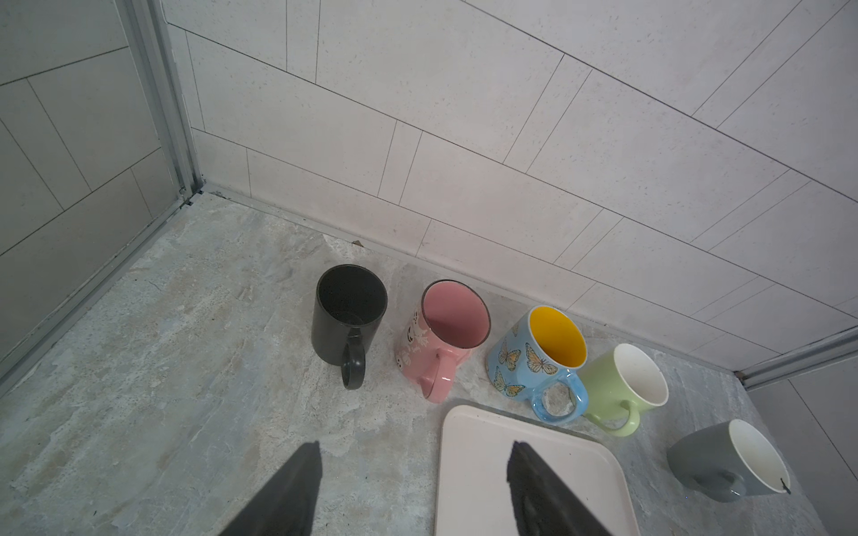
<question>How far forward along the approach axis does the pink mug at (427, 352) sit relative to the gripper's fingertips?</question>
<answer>Looks like 211 mm.</answer>
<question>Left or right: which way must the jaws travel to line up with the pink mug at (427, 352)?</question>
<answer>Looks like right.</answer>
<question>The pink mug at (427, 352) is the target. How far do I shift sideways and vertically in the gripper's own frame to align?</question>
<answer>To center the pink mug at (427, 352) on the tool axis, the gripper moves 18 mm to the right and 129 mm down.</answer>
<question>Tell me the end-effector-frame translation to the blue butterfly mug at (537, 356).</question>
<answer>The gripper should go 153 mm to the right, 147 mm down and 225 mm forward.</answer>
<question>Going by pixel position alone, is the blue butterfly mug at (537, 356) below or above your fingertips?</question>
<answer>The blue butterfly mug at (537, 356) appears above the fingertips in the picture.</answer>
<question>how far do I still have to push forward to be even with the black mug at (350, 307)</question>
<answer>286 mm ahead.</answer>
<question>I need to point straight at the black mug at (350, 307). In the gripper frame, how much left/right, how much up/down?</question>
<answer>The in-plane displacement from the gripper axis to the black mug at (350, 307) amounts to 82 mm to the left and 118 mm down.</answer>
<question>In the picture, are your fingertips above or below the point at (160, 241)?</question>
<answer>The fingertips appear below the point at (160, 241) in the picture.</answer>
